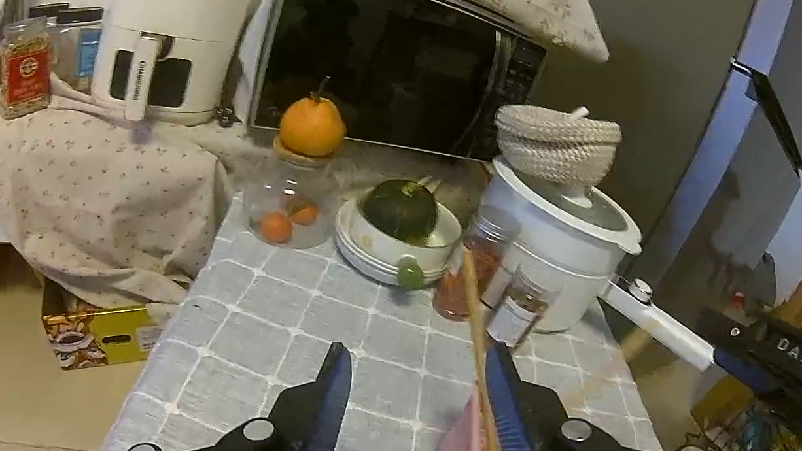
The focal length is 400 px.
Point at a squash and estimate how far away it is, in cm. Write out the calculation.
Location: (311, 123)
Opposite edges: (287, 148), (337, 108)
Size in pixels = sqrt((337 - 287)^2 + (148 - 108)^2) = 64 px
Physical size ≈ 7.7 cm
Distance = focal length * physical size / size in pixels = 400 * 7.7 / 64 = 48.1 cm
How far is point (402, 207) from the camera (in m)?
0.520
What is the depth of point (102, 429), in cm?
46.3
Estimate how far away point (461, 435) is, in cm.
29.6
